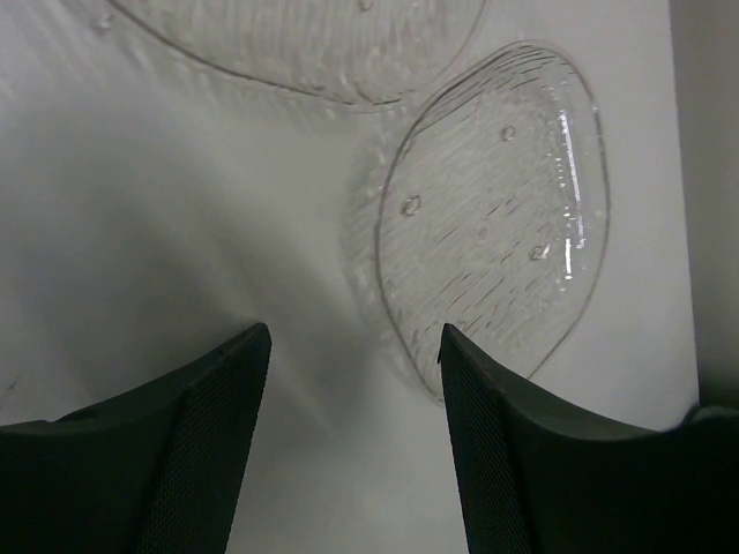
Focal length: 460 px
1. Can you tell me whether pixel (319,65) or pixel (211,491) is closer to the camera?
Looking at pixel (319,65) and pixel (211,491), the camera sits closer to pixel (211,491).
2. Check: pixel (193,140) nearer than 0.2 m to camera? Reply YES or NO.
YES
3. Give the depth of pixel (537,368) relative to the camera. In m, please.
From the look of it, pixel (537,368) is 0.26 m from the camera.
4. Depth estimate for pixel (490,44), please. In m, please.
The distance between the lens and pixel (490,44) is 0.19 m.
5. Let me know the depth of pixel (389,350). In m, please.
The camera sees pixel (389,350) at a depth of 0.19 m.
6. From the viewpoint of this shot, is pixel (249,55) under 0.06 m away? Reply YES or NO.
NO
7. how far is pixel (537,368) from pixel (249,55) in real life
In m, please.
distance from pixel (249,55) to pixel (537,368) is roughly 0.22 m
